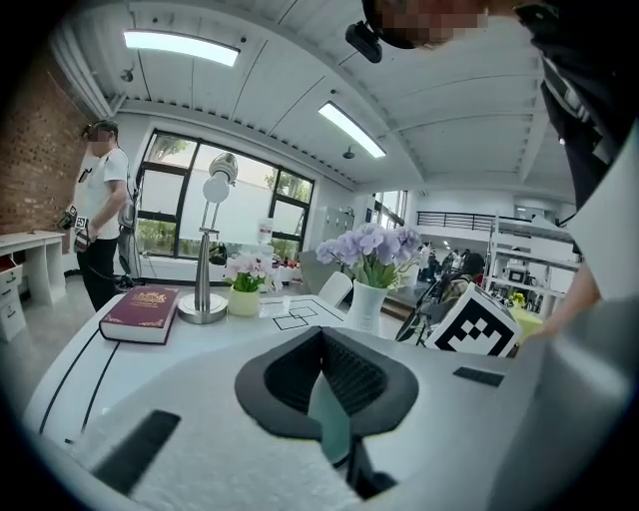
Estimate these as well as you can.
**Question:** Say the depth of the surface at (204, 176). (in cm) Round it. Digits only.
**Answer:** 218

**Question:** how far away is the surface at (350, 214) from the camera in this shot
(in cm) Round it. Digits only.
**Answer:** 349

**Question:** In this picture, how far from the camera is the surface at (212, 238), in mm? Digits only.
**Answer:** 2498

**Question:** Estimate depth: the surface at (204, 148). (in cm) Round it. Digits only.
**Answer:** 204

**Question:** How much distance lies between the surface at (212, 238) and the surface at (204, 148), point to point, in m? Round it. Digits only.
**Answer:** 1.73

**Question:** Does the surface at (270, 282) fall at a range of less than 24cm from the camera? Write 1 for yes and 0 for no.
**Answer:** 0

